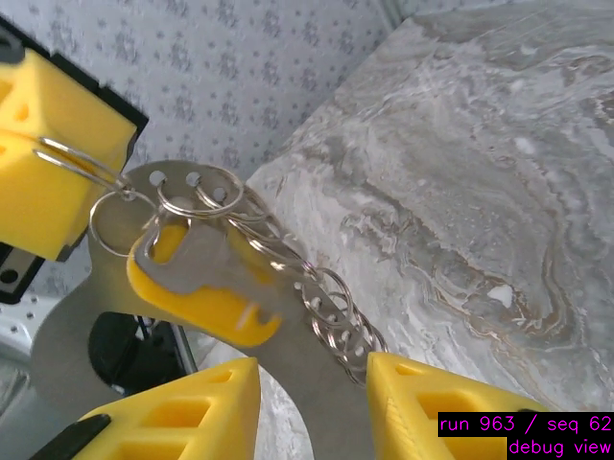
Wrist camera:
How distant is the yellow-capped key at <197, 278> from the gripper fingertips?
43 millimeters
